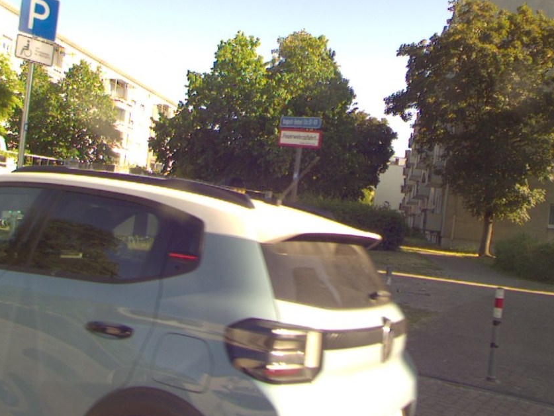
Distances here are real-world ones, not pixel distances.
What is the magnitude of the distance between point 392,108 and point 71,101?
20.8 m

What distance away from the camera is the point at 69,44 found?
226 feet

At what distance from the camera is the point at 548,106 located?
30946 millimetres

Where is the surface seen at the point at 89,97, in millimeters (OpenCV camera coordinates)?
(-12378, -6955, 42407)

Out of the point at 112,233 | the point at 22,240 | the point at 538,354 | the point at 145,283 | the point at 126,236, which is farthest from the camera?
the point at 538,354

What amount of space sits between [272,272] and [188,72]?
33.4 m

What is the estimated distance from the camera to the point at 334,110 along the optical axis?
109 ft

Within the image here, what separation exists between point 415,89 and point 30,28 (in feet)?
92.4

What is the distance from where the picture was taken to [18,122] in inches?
1770

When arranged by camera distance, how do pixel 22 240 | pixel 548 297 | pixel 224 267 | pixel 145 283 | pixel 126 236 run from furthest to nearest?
pixel 548 297 → pixel 145 283 → pixel 22 240 → pixel 126 236 → pixel 224 267

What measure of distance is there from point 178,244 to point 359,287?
81 centimetres

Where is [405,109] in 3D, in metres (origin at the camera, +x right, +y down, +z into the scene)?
(6.81, -5.03, 35.10)

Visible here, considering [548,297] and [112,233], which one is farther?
[548,297]

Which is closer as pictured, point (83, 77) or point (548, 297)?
point (548, 297)

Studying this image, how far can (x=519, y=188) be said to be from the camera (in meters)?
31.6

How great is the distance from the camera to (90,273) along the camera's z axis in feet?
10.1

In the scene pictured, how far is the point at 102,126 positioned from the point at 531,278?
29.8 metres

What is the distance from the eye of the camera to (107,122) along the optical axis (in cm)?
4279

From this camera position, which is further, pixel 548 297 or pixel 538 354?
pixel 548 297

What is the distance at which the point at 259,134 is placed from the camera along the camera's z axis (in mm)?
37075

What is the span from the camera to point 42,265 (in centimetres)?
296

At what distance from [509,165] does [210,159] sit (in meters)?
14.5

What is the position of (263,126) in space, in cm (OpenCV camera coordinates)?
(-69, -381, 3171)
